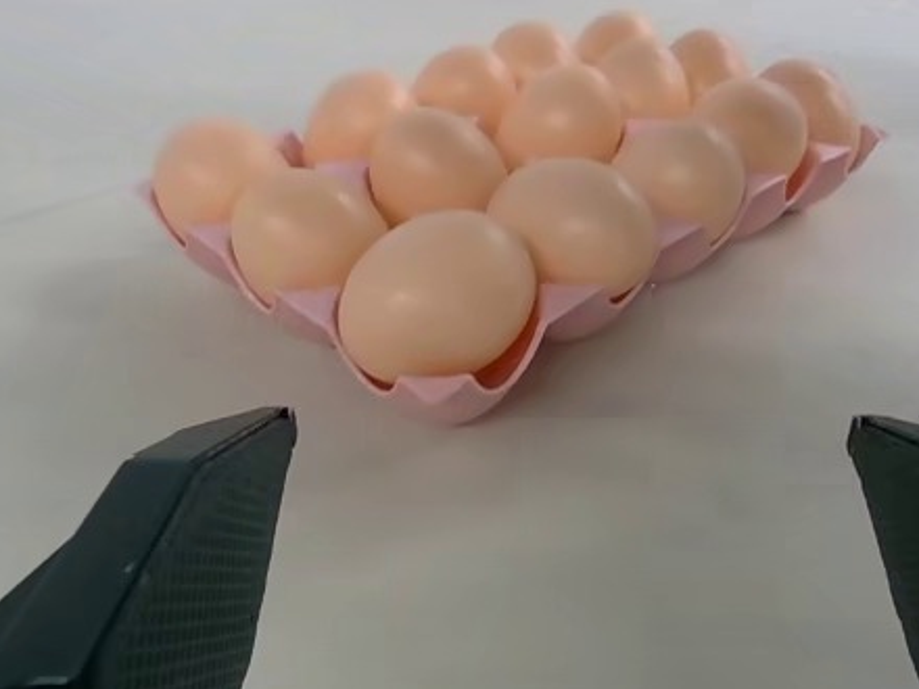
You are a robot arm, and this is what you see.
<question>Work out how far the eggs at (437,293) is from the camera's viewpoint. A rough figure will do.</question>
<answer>173 mm</answer>
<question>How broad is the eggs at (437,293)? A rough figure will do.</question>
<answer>43 mm</answer>
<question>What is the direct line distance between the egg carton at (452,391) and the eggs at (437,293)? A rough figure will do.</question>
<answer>21 mm</answer>
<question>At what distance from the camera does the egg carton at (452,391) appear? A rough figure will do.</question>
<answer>175 mm</answer>
